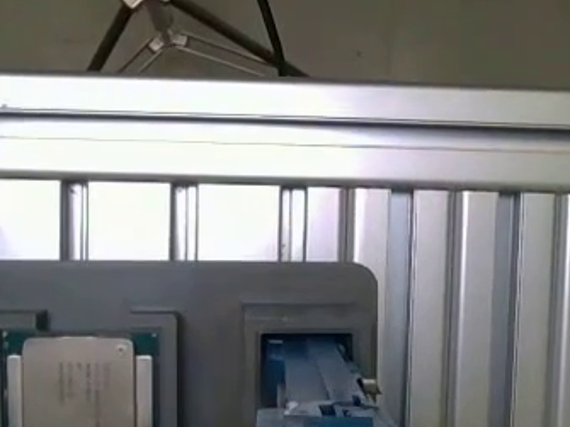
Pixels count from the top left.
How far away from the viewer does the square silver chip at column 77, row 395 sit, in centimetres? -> ~21.8 centimetres
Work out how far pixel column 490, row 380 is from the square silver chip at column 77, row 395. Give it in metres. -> ~0.151 metres
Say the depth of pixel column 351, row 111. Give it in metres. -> ~0.248 metres
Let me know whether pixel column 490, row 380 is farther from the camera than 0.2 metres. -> yep
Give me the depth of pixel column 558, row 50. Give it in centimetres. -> ~111.6 centimetres
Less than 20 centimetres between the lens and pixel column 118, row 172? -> nope
